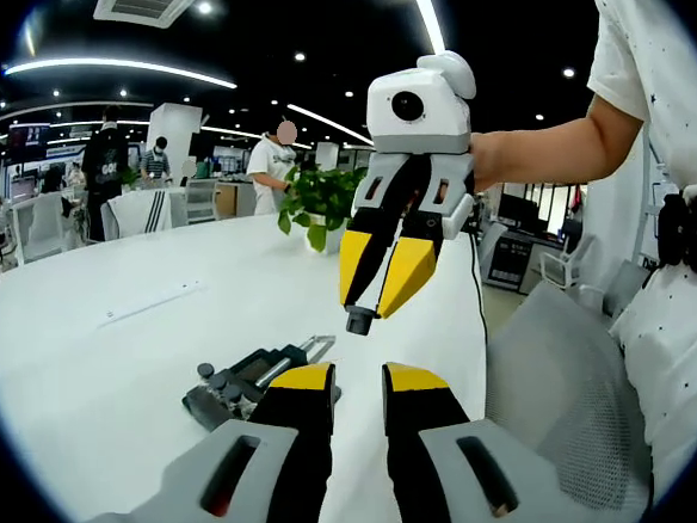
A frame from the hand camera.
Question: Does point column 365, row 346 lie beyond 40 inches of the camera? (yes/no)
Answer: no

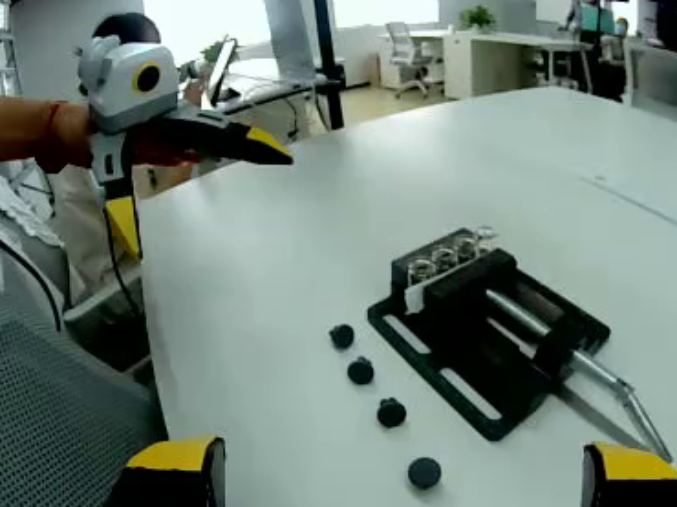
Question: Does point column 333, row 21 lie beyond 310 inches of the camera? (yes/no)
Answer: no

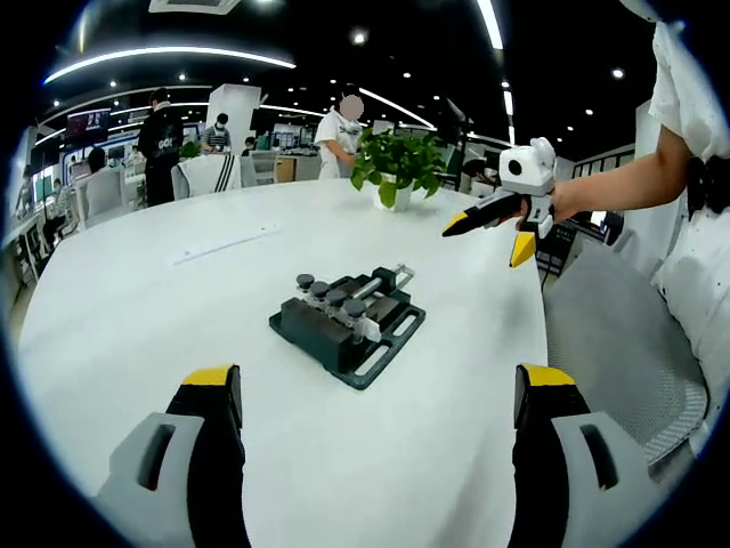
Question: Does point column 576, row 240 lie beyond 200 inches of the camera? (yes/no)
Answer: no

